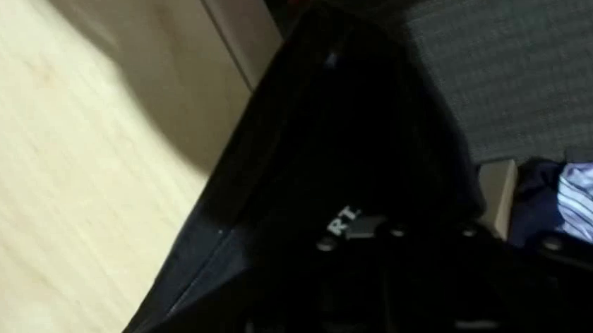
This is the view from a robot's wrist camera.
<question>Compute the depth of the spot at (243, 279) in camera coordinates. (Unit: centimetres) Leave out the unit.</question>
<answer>10.9</answer>
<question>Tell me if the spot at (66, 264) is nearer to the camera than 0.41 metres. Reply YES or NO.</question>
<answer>YES</answer>
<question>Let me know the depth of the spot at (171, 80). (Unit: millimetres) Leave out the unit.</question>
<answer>185</answer>
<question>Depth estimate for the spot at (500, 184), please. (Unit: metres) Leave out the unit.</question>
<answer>0.913</answer>
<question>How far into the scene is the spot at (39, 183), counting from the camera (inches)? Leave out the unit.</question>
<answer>10.3</answer>
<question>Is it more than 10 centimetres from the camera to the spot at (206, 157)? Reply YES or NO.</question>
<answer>YES</answer>
